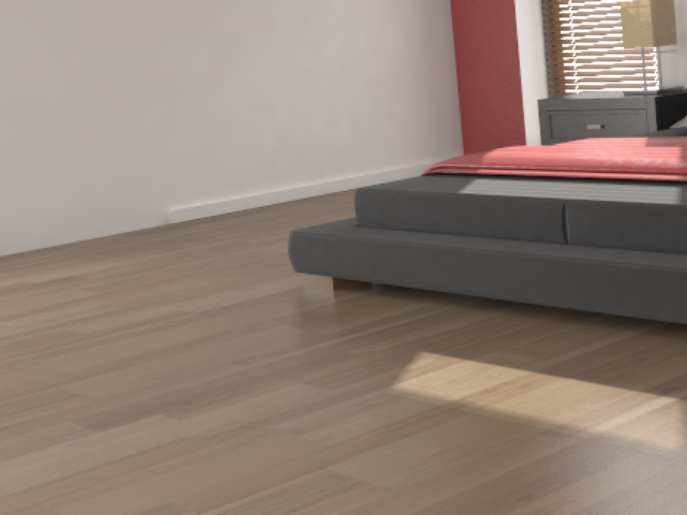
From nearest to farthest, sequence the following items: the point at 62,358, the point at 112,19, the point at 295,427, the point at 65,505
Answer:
the point at 65,505 → the point at 295,427 → the point at 62,358 → the point at 112,19

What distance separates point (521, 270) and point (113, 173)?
296cm

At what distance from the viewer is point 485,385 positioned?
2942mm

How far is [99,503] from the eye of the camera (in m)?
2.47

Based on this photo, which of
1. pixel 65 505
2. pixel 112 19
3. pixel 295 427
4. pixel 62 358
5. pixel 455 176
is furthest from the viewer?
pixel 112 19

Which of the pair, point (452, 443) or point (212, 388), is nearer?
point (452, 443)

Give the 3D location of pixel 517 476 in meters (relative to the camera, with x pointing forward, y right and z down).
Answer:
(2.35, 0.31, 0.39)

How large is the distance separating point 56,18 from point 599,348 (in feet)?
11.3

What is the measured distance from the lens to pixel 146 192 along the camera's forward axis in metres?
6.09

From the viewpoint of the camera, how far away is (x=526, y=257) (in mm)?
3458

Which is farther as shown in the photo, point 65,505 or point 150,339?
point 150,339

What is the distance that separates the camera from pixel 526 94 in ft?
22.5

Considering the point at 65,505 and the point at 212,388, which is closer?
the point at 65,505

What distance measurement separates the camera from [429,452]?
2.53m

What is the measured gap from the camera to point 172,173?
6.17m

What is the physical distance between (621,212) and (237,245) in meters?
2.28

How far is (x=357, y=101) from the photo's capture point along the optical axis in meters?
6.81

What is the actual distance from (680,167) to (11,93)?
10.3 ft

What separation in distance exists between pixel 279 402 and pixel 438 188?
1235 millimetres

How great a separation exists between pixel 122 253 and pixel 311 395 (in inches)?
101

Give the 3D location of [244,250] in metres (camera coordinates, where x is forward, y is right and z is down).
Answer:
(5.19, -0.38, -0.03)

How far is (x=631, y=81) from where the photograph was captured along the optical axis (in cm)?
646

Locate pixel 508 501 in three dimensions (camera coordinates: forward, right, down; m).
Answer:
(2.23, 0.28, 0.41)
